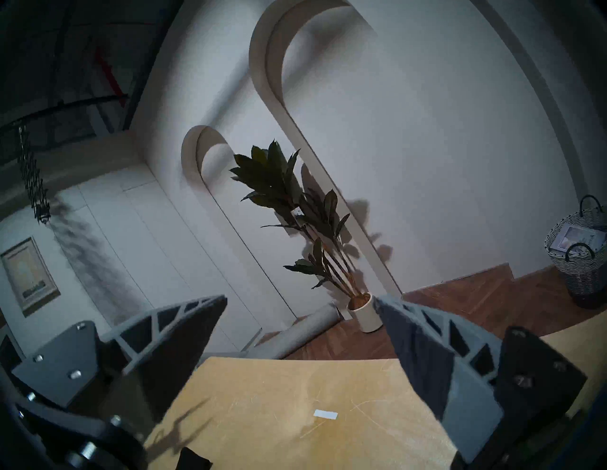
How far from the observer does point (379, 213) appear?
1.643m

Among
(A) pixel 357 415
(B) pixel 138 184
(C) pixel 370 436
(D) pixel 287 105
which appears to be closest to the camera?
(C) pixel 370 436

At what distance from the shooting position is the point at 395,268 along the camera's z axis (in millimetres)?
1756

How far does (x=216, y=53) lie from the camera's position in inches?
60.14

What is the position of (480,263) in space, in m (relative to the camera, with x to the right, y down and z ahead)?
(1.199, 0.193, 1.401)

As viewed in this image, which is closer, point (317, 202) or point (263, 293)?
point (317, 202)

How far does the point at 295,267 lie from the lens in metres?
1.640

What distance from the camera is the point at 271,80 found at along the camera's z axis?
63.87 inches

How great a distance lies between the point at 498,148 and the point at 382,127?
0.667 metres

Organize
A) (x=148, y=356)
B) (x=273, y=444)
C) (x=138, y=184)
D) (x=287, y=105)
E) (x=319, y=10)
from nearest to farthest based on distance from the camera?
1. (x=148, y=356)
2. (x=273, y=444)
3. (x=319, y=10)
4. (x=287, y=105)
5. (x=138, y=184)

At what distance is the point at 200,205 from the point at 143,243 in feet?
2.256

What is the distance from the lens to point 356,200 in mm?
1690

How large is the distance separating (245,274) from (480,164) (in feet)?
7.223

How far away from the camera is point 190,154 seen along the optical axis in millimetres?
2281

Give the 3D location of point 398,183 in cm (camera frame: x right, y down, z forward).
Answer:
(65.0, -33.8, 148.3)

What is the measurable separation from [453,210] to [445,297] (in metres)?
0.575

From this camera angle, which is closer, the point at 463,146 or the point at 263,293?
the point at 463,146

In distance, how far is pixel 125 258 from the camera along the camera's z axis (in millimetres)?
2030

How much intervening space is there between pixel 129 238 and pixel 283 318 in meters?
1.791

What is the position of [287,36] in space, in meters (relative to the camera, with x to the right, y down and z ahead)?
(-0.087, -1.371, 1.417)

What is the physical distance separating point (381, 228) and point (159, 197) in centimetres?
235.7

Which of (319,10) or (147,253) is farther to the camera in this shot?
(147,253)

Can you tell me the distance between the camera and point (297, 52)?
1438 millimetres
